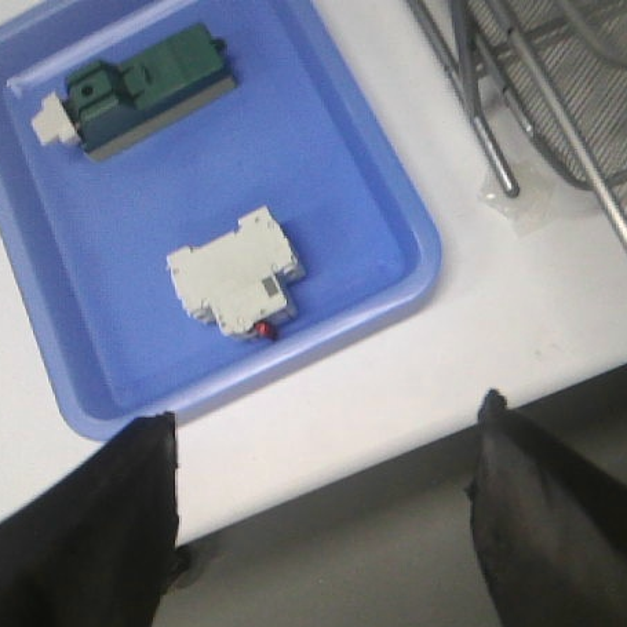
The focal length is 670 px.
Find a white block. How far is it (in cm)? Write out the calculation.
Location: (230, 272)
Edges: (185, 310), (295, 254)
Apparent size = sqrt((295 - 185)^2 + (310 - 254)^2) = 123 px
True size: about 7.5 cm
Depth = focal length * true size / apparent size = 670 * 7.5 / 123 = 40.9 cm
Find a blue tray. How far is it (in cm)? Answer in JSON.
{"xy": [335, 164], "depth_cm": 45.2}
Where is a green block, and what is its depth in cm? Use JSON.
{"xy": [149, 88], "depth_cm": 45.8}
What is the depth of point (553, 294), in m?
0.410
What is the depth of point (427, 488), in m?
1.173
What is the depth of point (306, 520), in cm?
120.1
